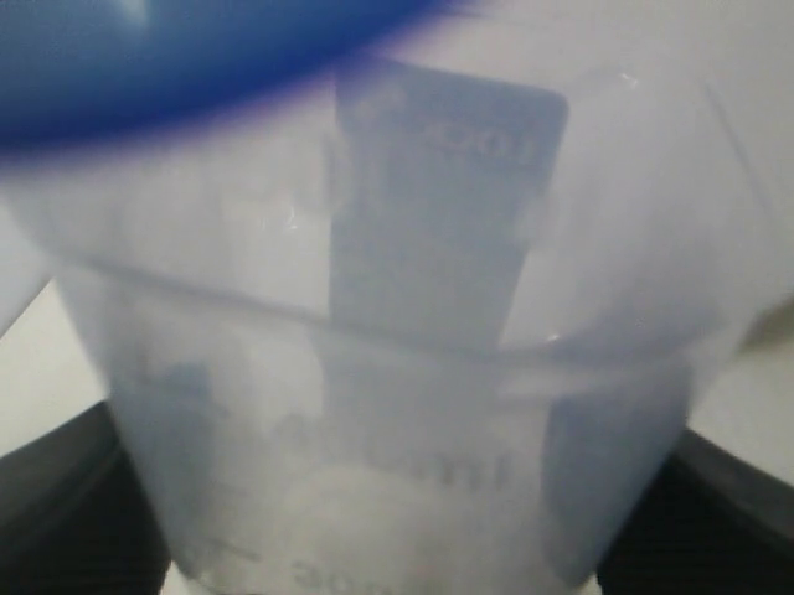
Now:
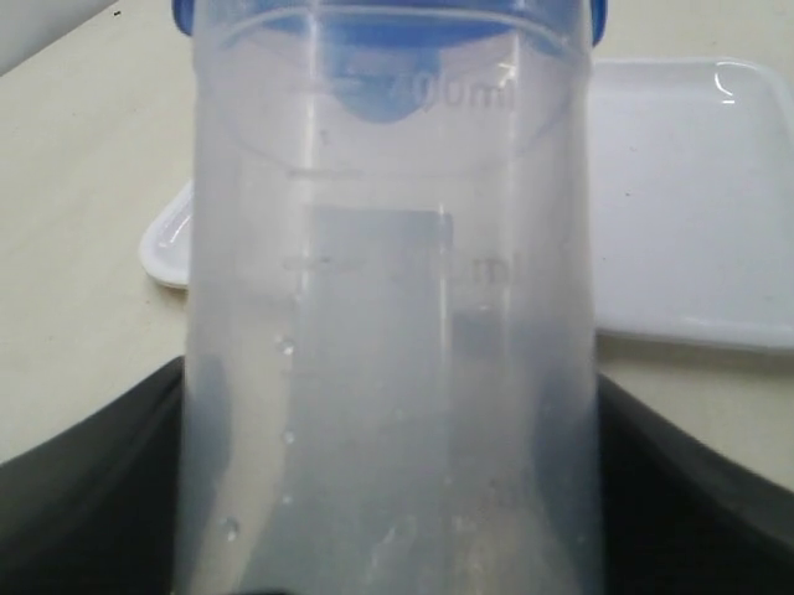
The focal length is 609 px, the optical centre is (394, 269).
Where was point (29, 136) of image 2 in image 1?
[44, 351]
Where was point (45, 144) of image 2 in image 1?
[57, 352]
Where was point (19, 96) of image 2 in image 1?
[34, 317]
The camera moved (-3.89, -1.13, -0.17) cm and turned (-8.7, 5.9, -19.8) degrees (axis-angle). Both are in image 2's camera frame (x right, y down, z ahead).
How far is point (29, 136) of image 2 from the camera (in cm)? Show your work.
Match in image 1: (44, 351)
Lens distortion: small
Without the rotation = (44, 351) rotated by (8.7, -5.9, 19.8) degrees = (-38, 118)
Disparity in x = -38 − 29 = -67 px
Pixels from centre = -38 − 394 = -432 px
Depth = (focal length × move right − pixels from centre × move ahead) / disparity = (609 × (-3.89) − (-432) × (-0.17)) / (-67) = (-2369.01 − 73.44) / (-67) = -2442.45 / (-67) = 36.5 cm
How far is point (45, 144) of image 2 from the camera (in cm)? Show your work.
Match in image 1: (57, 352)
Lens distortion: small
Without the rotation = (57, 352) rotated by (8.7, -5.9, 19.8) degrees = (-24, 124)
Disparity in x = -24 − 45 = -69 px
Pixels from centre = -24 − 394 = -418 px
Depth = (focal length × move right − pixels from centre × move ahead) / disparity = (609 × (-3.89) − (-418) × (-0.17)) / (-69) = (-2369.01 − 71.06) / (-69) = -2440.07 / (-69) = 35.4 cm
